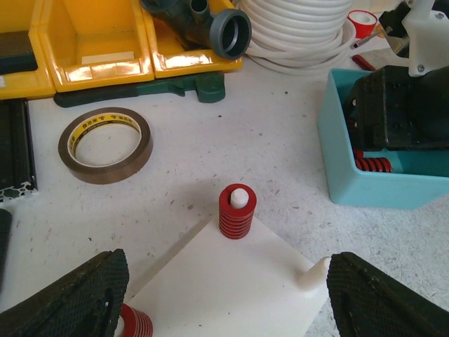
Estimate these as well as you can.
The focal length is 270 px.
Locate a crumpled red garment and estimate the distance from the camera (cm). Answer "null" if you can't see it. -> null
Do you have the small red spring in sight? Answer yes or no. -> Yes.
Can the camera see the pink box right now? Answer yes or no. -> No.
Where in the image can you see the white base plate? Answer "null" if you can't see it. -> (x=210, y=267)
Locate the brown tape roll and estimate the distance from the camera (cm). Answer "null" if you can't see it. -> (x=105, y=144), 32 cm
